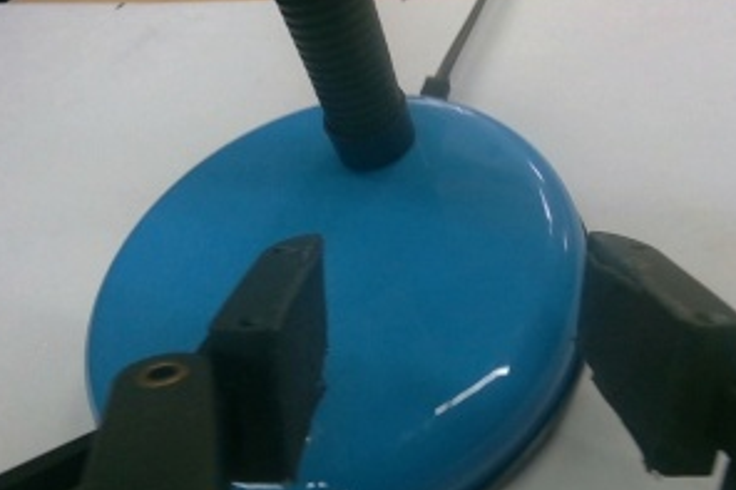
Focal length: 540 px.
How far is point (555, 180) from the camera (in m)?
0.142
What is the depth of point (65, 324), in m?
0.182
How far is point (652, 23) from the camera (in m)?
0.210
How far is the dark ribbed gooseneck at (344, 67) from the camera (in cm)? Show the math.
True size ~ 2.1 cm
Endpoints: (311, 81), (388, 51)
Apparent size = sqrt((388 - 311)**2 + (81 - 51)**2) = 83 px
Distance from the camera = focal length * true size / apparent size = 540 * 2.1 / 83 = 13.7 cm
